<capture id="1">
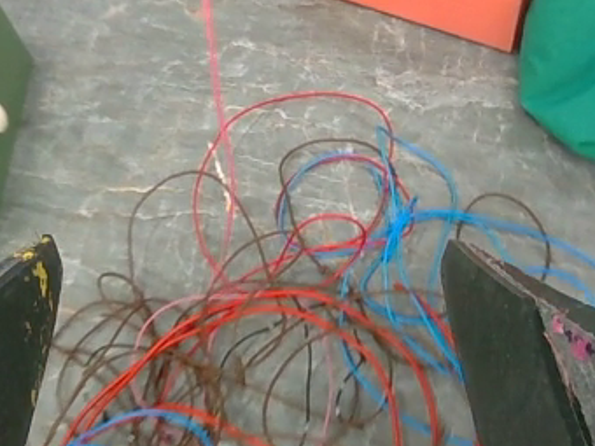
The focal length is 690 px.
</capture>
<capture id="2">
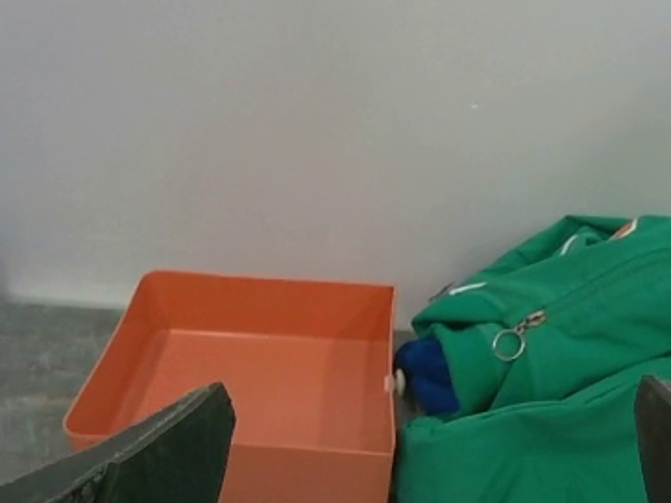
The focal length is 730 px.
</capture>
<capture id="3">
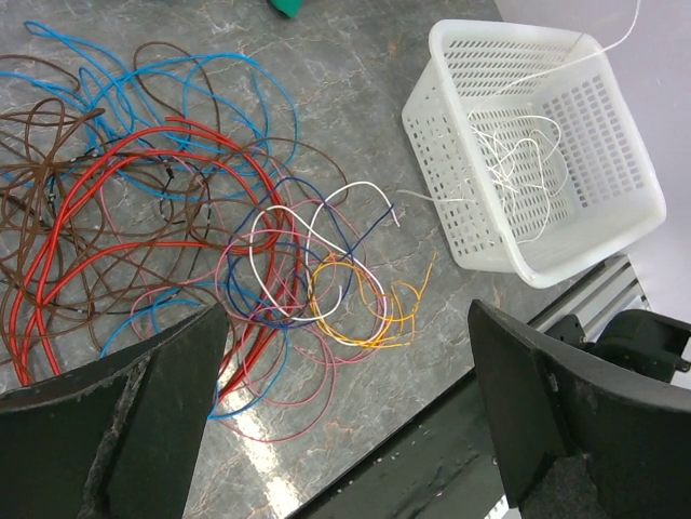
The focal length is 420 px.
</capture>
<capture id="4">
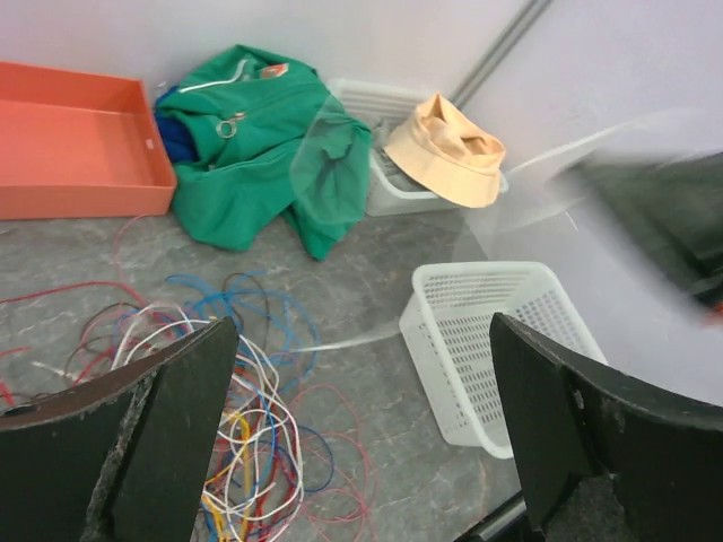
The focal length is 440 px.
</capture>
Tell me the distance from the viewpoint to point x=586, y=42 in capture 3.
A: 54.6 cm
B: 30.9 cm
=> A
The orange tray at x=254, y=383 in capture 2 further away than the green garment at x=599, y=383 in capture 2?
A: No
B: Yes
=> B
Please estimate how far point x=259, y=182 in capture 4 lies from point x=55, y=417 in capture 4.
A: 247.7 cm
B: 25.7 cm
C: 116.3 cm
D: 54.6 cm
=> D
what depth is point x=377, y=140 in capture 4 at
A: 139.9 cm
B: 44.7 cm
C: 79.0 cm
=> C
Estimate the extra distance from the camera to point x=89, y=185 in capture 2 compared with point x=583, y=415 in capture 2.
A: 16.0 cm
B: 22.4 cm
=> B
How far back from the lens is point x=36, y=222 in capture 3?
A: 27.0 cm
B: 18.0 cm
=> A
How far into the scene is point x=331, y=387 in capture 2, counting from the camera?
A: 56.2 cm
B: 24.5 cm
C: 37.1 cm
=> A
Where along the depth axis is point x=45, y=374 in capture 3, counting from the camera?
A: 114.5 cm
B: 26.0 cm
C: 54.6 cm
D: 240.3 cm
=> B
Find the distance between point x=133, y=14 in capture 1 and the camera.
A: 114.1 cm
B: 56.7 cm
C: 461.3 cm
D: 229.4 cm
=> B
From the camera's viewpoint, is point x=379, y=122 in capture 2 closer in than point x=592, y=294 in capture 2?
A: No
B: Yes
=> A
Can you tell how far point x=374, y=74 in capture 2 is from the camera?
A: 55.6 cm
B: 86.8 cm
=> A
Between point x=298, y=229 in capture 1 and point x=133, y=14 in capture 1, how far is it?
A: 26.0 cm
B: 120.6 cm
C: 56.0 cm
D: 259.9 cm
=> A
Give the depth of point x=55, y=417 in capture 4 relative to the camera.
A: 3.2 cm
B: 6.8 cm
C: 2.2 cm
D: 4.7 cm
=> B
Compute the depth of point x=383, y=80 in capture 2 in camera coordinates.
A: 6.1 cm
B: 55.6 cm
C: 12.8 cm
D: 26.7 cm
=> B
